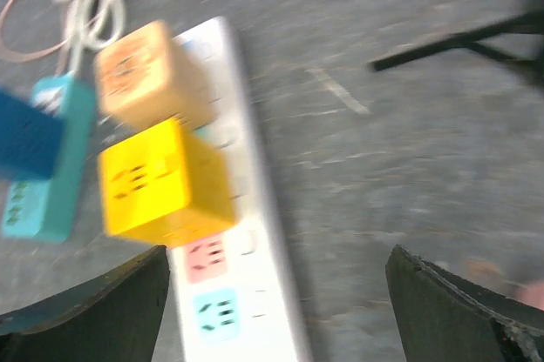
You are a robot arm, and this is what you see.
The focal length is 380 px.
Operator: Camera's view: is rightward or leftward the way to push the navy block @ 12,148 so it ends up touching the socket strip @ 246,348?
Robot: Rightward.
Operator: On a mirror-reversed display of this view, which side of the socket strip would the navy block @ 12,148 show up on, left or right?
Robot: Right.
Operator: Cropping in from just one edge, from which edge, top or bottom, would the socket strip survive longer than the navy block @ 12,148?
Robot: Top.
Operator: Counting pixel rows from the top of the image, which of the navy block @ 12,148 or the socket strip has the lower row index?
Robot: The navy block.
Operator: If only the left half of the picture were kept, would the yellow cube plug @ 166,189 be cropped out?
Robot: No.
